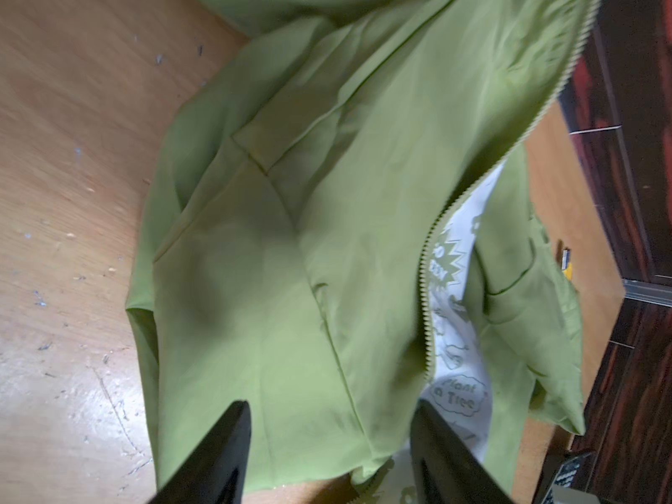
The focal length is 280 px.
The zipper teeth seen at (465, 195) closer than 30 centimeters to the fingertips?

Yep.

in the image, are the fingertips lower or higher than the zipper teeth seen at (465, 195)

Lower.

